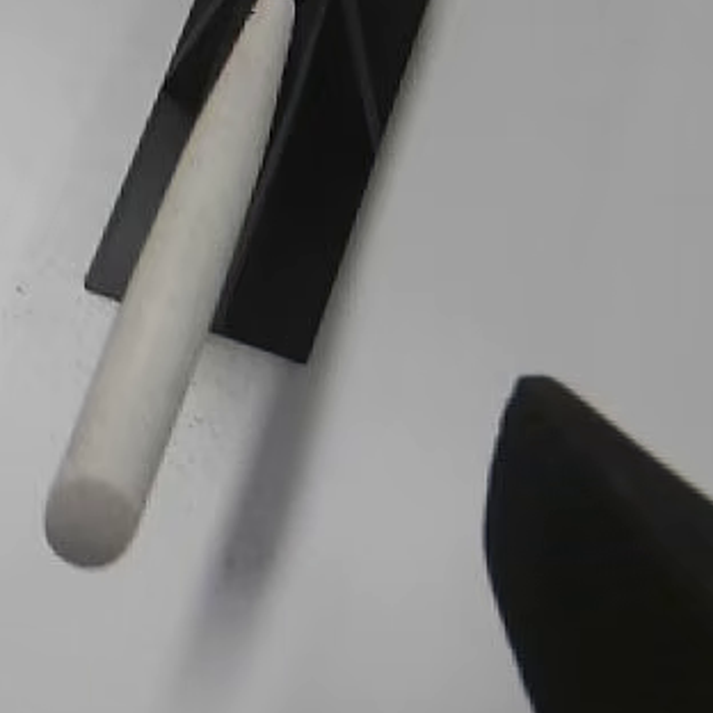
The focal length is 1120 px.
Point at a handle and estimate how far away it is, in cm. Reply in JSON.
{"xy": [140, 382], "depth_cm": 21.7}
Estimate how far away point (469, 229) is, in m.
0.383
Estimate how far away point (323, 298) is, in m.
0.372
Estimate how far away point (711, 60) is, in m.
0.399
